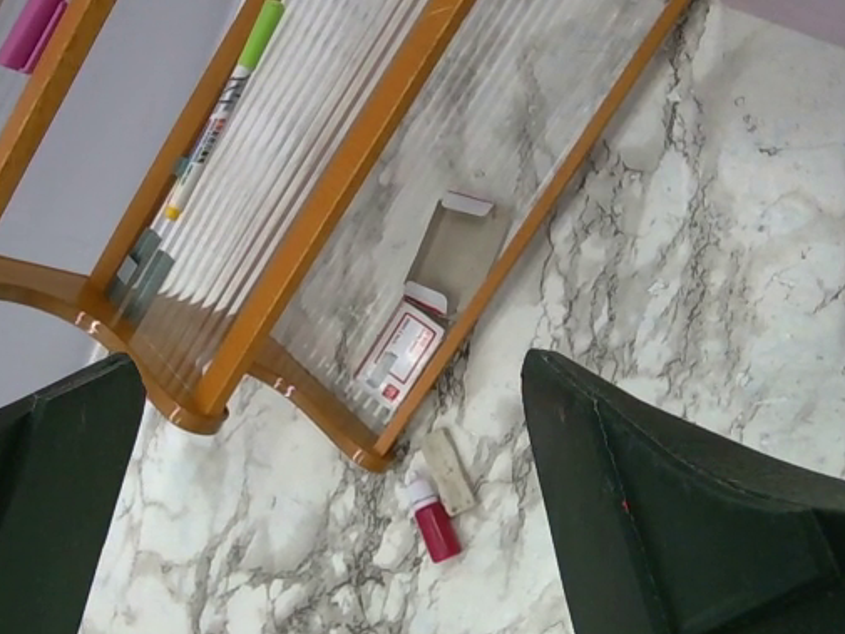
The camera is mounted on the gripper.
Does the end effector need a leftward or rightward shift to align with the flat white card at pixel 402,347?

right

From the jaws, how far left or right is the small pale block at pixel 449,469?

right by 6.5 cm

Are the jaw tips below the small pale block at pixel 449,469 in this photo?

no

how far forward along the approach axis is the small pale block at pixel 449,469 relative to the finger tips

9.9 cm

